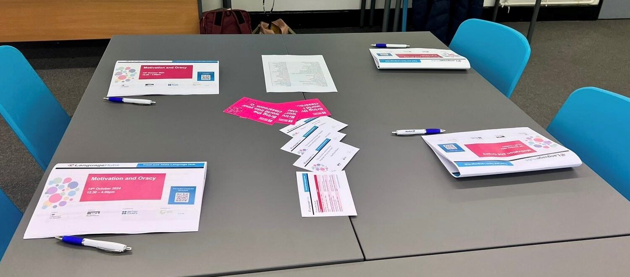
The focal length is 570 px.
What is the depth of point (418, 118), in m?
1.328
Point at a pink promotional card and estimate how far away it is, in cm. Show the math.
Position in the image: (255, 110)
Edges: (223, 111), (283, 113)
Apparent span = √((283 − 223)² + (113 − 111)²) = 60 px
Real span ≈ 13.8 cm
Distance = focal length × real span ÷ apparent span = 570 × 13.8 ÷ 60 = 131.1 cm
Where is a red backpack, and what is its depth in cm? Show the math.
Position in the image: (225, 22)
Edges: (199, 22), (250, 21)
Apparent span = √((250 − 199)² + (22 − 21)²) = 51 px
Real span ≈ 24.5 cm
Distance = focal length × real span ÷ apparent span = 570 × 24.5 ÷ 51 = 273.8 cm
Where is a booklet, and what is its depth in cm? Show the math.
Position in the image: (119, 199)
Edges: (35, 207), (203, 191)
Apparent span = √((203 − 35)² + (207 − 191)²) = 169 px
Real span ≈ 30.0 cm
Distance = focal length × real span ÷ apparent span = 570 × 30.0 ÷ 169 = 101.2 cm
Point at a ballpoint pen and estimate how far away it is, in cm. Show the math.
Position in the image: (95, 244)
Edges: (55, 236), (130, 249)
Apparent span = √((130 − 55)² + (249 − 236)²) = 76 px
Real span ≈ 12.6 cm
Distance = focal length × real span ÷ apparent span = 570 × 12.6 ÷ 76 = 94.5 cm
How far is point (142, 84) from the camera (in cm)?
139.8
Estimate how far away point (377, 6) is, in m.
3.476
